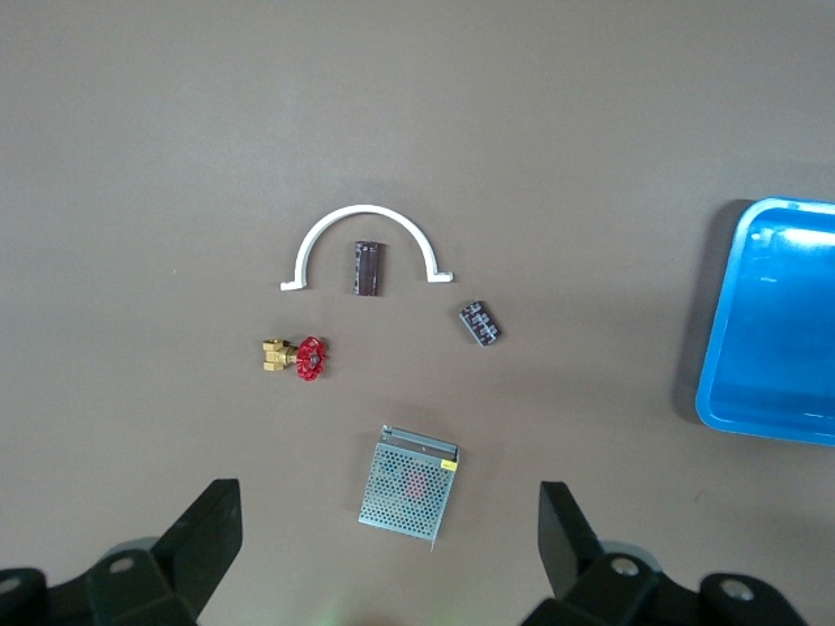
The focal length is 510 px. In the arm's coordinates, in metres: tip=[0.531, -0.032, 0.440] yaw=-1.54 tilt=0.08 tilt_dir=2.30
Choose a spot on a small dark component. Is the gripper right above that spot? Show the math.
Small dark component: at (474, 316)
Going straight down, the gripper lands at: (437, 317)
Offset right in the picture ~ 0.042 m
Offset up in the picture ~ 0.005 m
Picture right, in the arm's axes = (cos(yaw), sin(yaw)) = (cos(-1.54), sin(-1.54)) = (0.031, -1.000)
Picture up, in the arm's axes = (-sin(yaw), cos(yaw)) = (1.000, 0.031)
Move = offset right * picture right + offset up * picture up = 0.042 * (0.031, -1.000) + 0.005 * (1.000, 0.031) = (0.006, -0.042) m
Target = tip + move = (0.531, -0.032) + (0.006, -0.042) = (0.537, -0.074) m
Distance to move = sqrt(0.006**2 + (-0.042)**2) = 0.042 m
Lined up (within 0.02 m)? 0.042 >= 0.02, so no
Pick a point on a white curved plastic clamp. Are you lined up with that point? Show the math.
White curved plastic clamp: at (433, 277)
Going straight down, the gripper lands at: (437, 317)
Offset right in the picture ~ -0.002 m
Offset up in the picture ~ 0.050 m
Picture right, in the arm's axes = (cos(yaw), sin(yaw)) = (cos(-1.54), sin(-1.54)) = (0.031, -1.000)
Picture up, in the arm's axes = (-sin(yaw), cos(yaw)) = (1.000, 0.031)
Move = offset right * picture right + offset up * picture up = -0.002 * (0.031, -1.000) + 0.050 * (1.000, 0.031) = (0.050, 0.004) m
Target = tip + move = (0.531, -0.032) + (0.050, 0.004) = (0.581, -0.028) m
Distance to move = sqrt(0.050**2 + 0.004**2) = 0.050 m
Lined up (within 0.02 m)? 0.050 >= 0.02, so no
